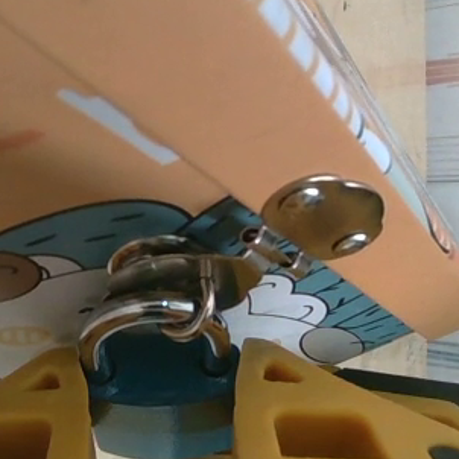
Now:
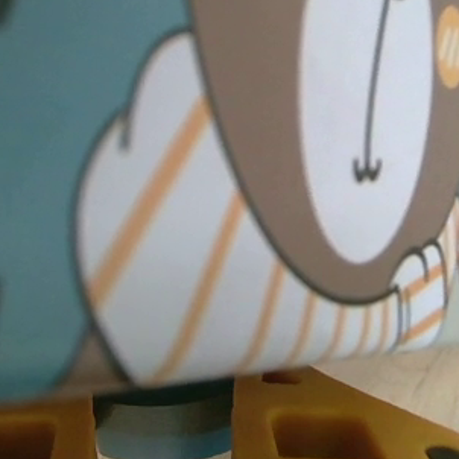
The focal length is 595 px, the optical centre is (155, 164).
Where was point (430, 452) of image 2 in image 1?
on the gripper
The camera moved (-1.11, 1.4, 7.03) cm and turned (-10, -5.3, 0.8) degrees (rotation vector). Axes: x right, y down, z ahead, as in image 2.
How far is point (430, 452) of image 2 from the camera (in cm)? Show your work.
In image 1: it moves with the camera, so can't triangulate
Depth ≈ 6.2 cm
